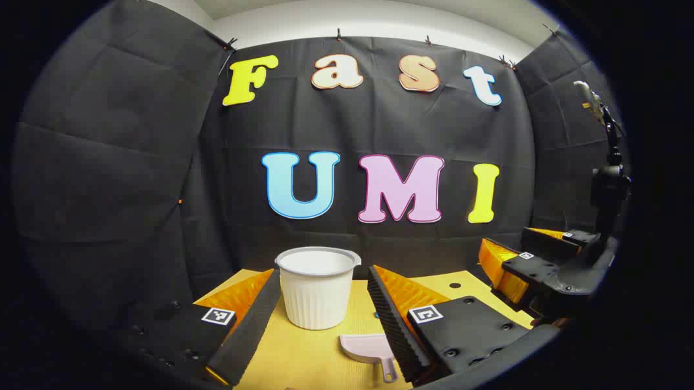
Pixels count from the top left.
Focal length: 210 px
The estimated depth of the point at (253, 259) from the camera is 85.3 cm.
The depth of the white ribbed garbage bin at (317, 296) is 47.1 cm.
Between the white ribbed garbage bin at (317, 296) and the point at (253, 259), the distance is 52.3 cm.
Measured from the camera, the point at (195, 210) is 78.7 cm away.
